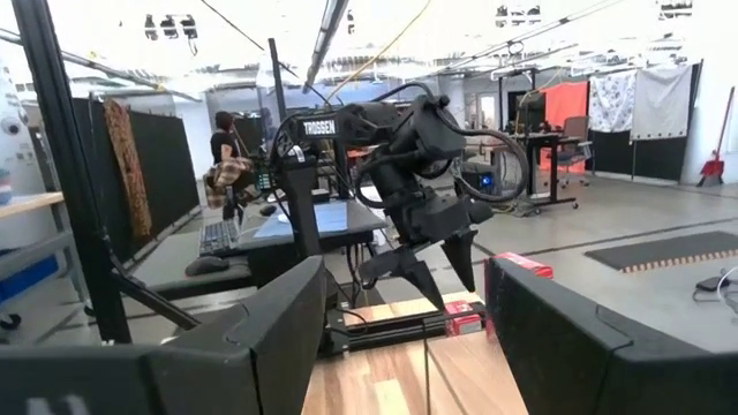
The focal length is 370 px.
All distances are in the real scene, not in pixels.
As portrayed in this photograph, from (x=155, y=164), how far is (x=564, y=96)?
5.551 meters

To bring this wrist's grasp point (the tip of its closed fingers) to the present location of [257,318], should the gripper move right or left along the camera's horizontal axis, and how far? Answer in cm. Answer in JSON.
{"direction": "left", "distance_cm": 3.2}

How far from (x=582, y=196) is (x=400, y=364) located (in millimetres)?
5355

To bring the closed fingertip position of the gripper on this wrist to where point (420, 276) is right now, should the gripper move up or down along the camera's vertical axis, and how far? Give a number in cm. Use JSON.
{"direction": "down", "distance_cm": 6.0}

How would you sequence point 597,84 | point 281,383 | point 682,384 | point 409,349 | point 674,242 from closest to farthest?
point 682,384, point 281,383, point 409,349, point 674,242, point 597,84

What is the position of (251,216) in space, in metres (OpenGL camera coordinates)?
(-0.484, -0.020, -1.476)

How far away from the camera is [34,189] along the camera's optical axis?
3475mm

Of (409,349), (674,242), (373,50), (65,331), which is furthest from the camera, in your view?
(373,50)

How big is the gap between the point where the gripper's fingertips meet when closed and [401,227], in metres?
0.357

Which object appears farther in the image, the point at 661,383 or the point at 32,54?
the point at 32,54

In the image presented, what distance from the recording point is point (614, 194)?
5214 millimetres

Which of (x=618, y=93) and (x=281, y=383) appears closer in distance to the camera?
(x=281, y=383)

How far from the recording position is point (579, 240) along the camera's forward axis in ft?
11.964

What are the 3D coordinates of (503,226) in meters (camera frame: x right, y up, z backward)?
(1.485, -0.179, -4.315)

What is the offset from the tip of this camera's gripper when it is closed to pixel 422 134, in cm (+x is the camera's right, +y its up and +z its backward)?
(4.1, 10.1, -29.6)

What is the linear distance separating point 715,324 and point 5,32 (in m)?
5.860

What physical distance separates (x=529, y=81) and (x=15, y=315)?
599.6cm

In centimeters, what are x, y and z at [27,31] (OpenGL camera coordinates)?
(-51.0, 26.3, -54.5)

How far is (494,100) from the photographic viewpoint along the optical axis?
5.247 metres

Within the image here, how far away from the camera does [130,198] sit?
4.039m

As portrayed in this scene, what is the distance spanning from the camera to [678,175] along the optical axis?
5165 millimetres

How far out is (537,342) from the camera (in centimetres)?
7.9

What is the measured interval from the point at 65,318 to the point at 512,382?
359.3 cm

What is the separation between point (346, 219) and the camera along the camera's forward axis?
1.287 meters

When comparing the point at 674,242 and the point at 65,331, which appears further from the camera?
the point at 674,242

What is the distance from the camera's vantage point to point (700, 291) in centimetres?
255.6

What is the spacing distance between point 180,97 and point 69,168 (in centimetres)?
470.9
